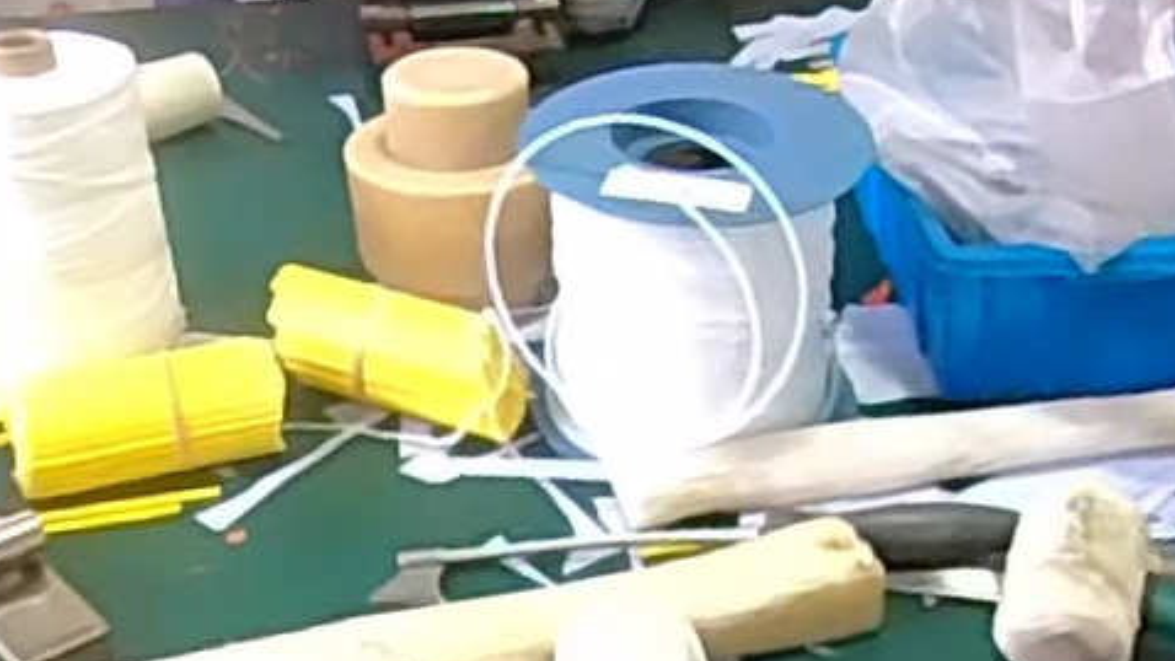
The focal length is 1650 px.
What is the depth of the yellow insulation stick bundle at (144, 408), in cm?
72.7
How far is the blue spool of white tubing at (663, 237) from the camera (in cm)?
74.0
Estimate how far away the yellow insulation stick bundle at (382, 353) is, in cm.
77.1
